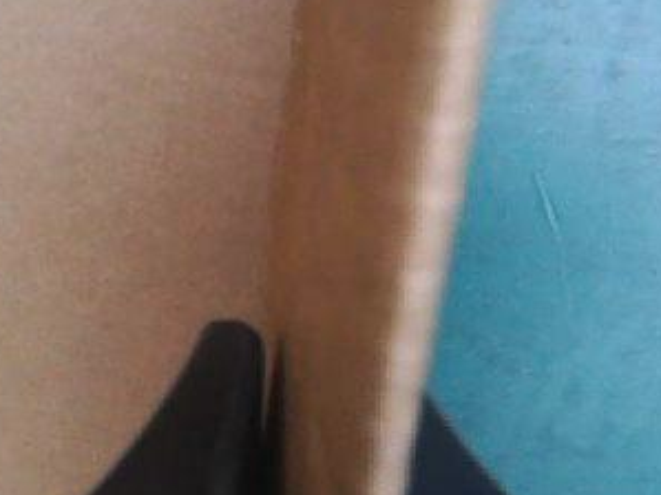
Seen from the camera, pixel 516,25 lies at a depth of 6.1 inches.
The 3D distance between pixel 18,153 and pixel 43,224 comes to 0.4 inches.
Measured from the camera, pixel 312,356 is 4.0 inches away.
In terms of distance to the camera, between pixel 533,445 and pixel 222,485 the larger belongs to pixel 533,445.
